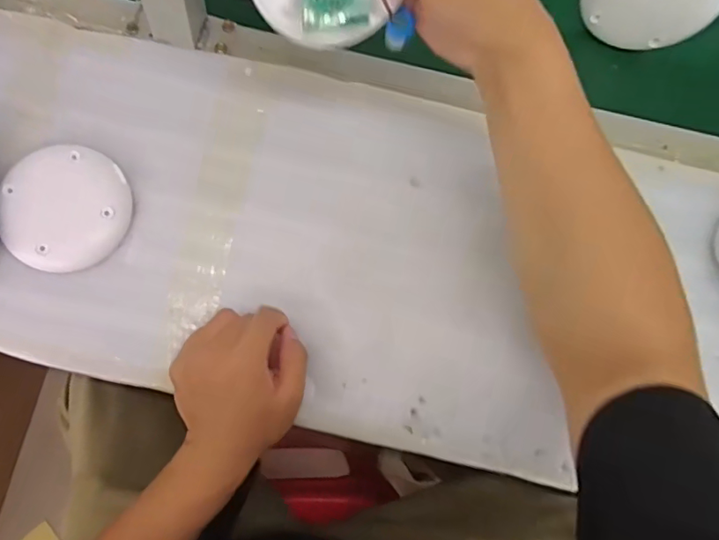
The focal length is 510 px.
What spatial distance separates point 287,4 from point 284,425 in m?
0.292

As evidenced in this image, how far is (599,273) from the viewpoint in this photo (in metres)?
0.346

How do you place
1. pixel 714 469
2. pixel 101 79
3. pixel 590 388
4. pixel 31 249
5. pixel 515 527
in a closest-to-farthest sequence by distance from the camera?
pixel 714 469
pixel 590 388
pixel 31 249
pixel 101 79
pixel 515 527

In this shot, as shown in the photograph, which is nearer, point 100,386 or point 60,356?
point 60,356

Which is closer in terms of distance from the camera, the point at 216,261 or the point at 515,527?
the point at 216,261

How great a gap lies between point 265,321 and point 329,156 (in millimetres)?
169

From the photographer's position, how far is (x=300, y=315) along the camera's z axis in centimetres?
42.2

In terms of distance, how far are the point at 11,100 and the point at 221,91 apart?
0.191 m

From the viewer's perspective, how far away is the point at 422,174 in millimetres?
461

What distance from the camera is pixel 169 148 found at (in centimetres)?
42.3

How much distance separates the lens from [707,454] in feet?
0.933

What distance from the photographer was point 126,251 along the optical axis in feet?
1.343

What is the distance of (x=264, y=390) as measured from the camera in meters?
0.354

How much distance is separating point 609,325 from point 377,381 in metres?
0.169

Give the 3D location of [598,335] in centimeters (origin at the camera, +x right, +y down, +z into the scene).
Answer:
(14.8, 4.2, 34.2)

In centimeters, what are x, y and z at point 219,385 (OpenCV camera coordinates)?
(-10.1, 8.3, 34.9)

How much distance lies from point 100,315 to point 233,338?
0.441ft

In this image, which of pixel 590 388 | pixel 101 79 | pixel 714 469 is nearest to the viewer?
pixel 714 469

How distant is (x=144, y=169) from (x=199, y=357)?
0.571 feet

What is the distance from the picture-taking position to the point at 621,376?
32.6 centimetres

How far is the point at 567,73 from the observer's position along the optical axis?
1.138 feet

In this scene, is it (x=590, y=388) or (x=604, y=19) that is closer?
(x=590, y=388)

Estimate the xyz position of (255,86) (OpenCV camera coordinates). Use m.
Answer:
(-0.095, -0.160, 0.445)
